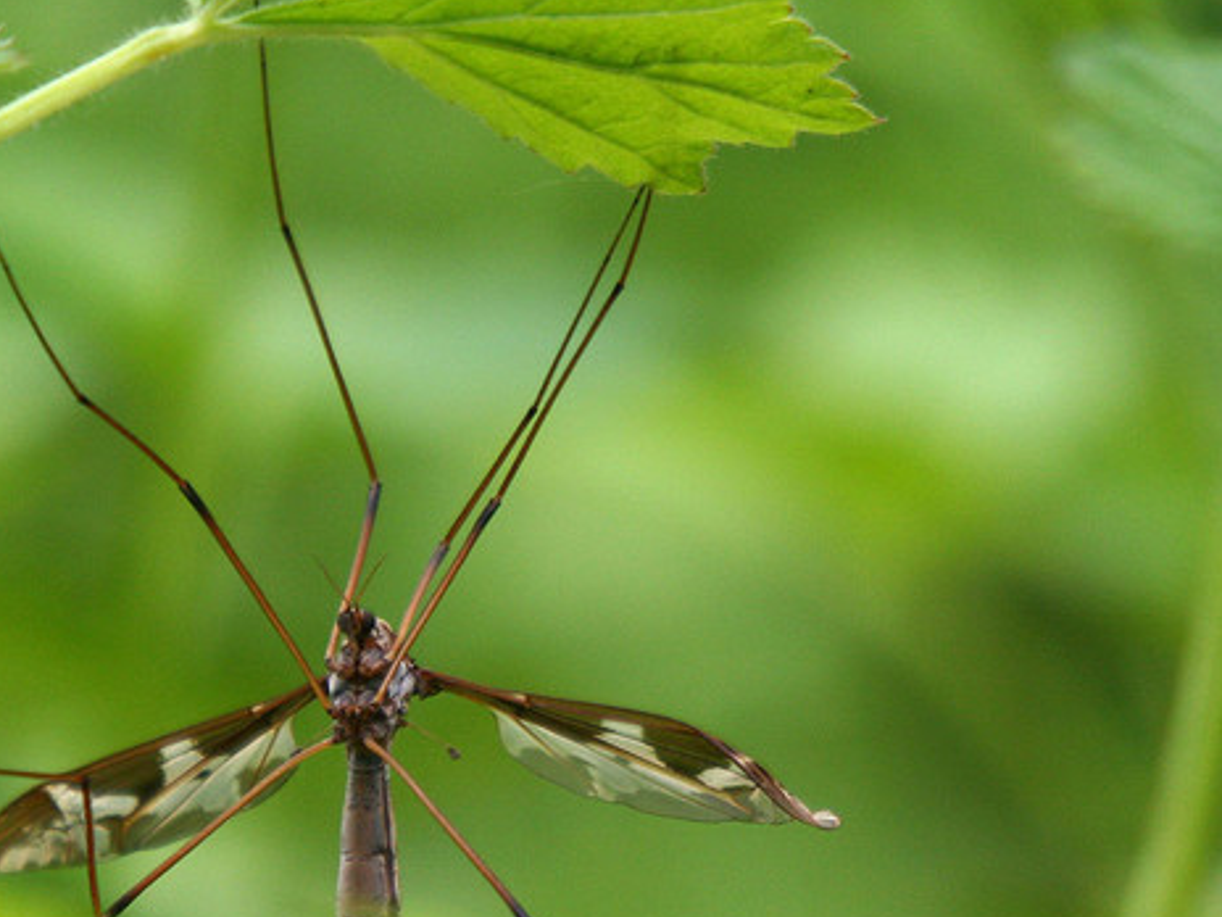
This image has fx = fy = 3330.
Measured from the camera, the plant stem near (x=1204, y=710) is 215 millimeters away.
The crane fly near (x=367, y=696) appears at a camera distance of 204 millimeters.
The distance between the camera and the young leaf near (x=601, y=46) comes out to 156 millimeters.
